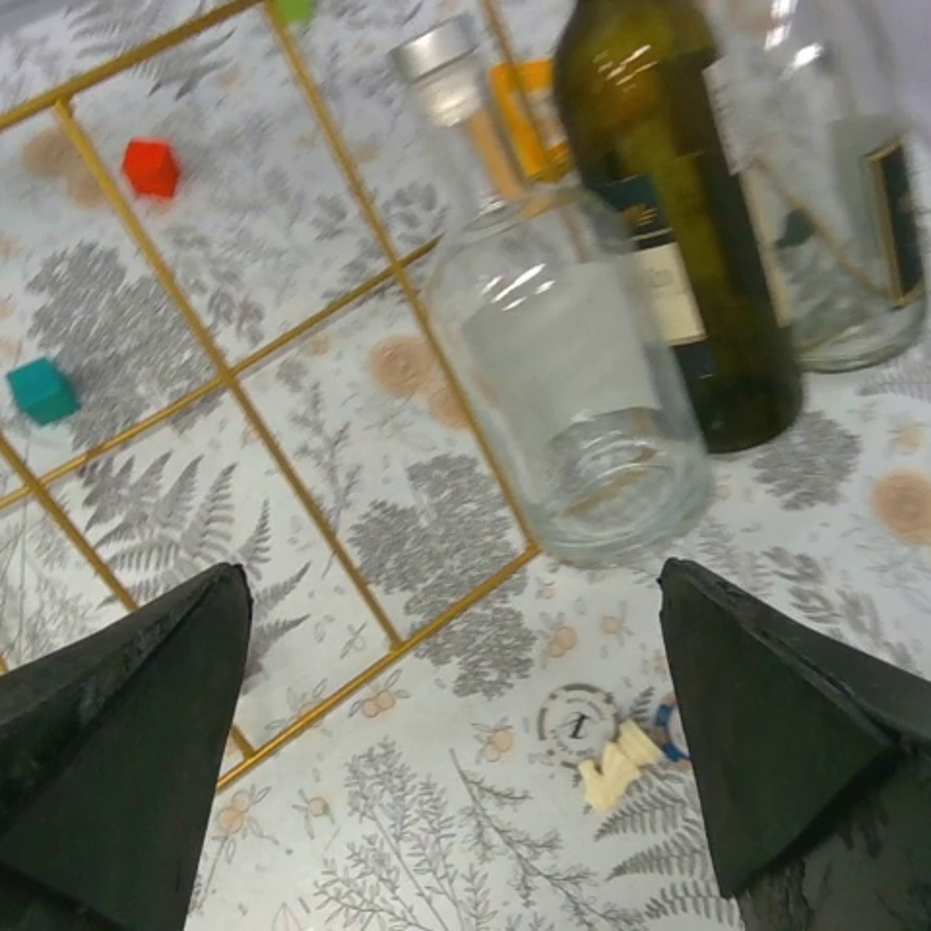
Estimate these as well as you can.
### Suppose the wine bottle at <635, 57> gets carried past the grey cap at <447, 43> to its far side. Would it go left or right across the image?
left

### In a copy of this image mirrored left-to-right, is the grey cap at <447, 43> to the left or right of the wine bottle at <635, 57>?
right

